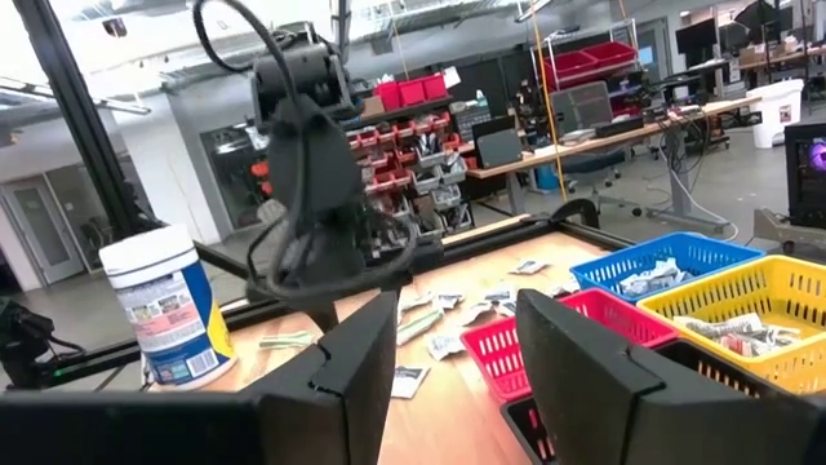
[INFO] axial distance tip to the yellow tray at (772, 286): 0.25 metres
